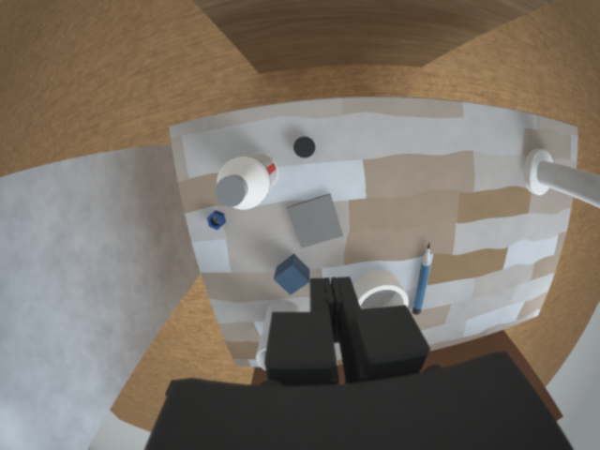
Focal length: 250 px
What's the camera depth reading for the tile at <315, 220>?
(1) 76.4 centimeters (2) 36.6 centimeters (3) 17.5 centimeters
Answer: 2
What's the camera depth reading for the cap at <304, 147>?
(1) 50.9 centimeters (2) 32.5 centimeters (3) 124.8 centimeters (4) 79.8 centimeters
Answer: 2
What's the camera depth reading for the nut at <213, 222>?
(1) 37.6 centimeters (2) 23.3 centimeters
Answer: 1
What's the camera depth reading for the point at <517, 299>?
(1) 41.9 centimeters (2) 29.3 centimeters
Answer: 1
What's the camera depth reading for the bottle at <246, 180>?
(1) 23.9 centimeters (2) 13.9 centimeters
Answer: 1
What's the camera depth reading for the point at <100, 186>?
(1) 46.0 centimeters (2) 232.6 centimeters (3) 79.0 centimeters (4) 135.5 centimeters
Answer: 1
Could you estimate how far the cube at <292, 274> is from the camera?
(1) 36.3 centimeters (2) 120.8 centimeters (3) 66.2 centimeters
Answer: 1
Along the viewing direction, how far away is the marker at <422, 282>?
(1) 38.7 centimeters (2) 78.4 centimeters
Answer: 1
